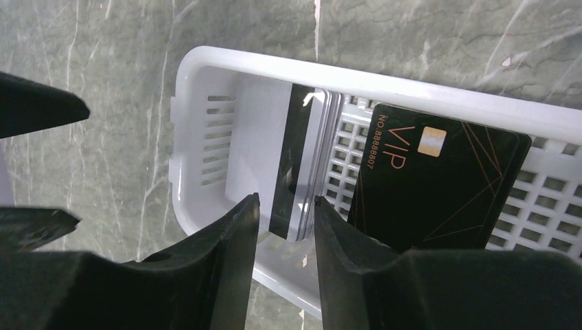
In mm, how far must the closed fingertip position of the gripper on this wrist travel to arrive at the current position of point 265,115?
48

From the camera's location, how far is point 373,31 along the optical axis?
0.139 metres

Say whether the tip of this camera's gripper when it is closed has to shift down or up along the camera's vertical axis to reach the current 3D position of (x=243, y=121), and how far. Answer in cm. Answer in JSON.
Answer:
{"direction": "up", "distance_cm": 4.3}

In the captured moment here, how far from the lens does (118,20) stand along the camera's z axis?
0.234 metres

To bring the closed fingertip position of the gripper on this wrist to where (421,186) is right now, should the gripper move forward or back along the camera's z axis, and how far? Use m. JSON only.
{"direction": "back", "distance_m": 0.024}

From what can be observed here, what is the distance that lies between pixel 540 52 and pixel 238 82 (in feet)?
0.443

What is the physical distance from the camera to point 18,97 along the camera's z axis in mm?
140

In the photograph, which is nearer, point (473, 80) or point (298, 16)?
point (473, 80)

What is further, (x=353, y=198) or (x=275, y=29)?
(x=275, y=29)

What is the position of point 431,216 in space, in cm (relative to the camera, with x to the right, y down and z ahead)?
(5.8, 2.3, 12.7)

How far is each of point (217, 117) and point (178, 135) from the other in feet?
0.075

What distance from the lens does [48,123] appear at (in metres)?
0.155

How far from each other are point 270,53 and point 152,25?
0.108 metres

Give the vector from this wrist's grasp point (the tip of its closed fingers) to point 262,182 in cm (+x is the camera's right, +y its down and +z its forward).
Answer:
(-1.4, -0.8, 2.3)

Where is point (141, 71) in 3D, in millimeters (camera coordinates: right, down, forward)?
(-121, -72, 231)

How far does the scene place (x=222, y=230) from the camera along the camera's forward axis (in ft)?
0.313

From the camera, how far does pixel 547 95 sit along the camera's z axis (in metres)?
0.112

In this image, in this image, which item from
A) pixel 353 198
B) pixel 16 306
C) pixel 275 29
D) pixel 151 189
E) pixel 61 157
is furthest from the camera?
pixel 61 157

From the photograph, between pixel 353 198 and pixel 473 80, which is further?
pixel 353 198

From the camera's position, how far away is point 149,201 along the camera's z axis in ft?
0.857

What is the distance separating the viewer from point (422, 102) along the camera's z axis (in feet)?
0.316

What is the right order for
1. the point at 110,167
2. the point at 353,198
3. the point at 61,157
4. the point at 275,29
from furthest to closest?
the point at 61,157 > the point at 110,167 > the point at 275,29 > the point at 353,198

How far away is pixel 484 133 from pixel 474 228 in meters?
0.039

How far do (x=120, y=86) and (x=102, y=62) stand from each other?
3.1 centimetres

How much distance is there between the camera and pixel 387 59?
5.44 inches

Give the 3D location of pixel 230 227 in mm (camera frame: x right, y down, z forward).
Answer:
(-22, 21, 98)

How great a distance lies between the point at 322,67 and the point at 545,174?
9.7 centimetres
